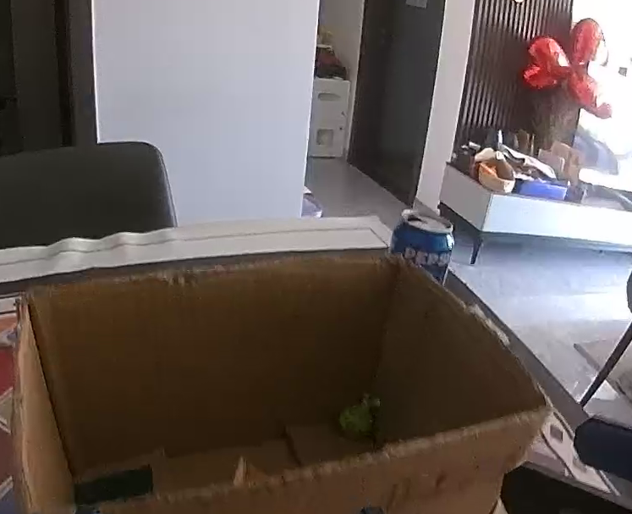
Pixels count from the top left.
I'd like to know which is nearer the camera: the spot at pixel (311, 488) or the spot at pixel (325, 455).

That's the spot at pixel (311, 488).

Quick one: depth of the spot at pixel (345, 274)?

12.5 in.

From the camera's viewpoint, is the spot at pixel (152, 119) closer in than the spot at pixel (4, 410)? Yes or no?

no

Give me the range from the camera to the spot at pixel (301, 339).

Around 12.8 in.

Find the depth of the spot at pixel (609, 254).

Maybe 119.5 in.

